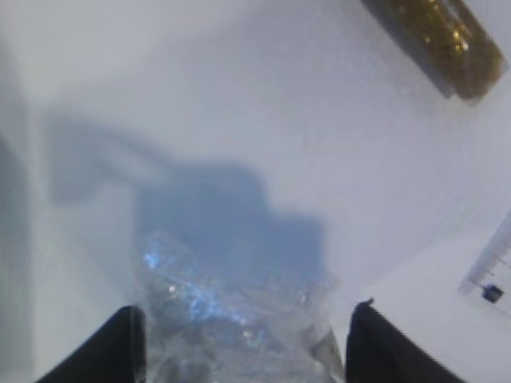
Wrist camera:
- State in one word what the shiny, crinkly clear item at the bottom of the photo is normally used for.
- Packaging
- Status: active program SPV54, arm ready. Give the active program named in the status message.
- Program SPV54
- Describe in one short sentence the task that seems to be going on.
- The gripper seems to be picking up or moving a plastic-wrapped item over a white surface.
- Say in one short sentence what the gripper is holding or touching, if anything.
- The gripper has a crinkly, shiny, clear plastic-looking item between its dark fingers.
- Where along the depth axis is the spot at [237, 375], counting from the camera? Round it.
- 12 centimeters
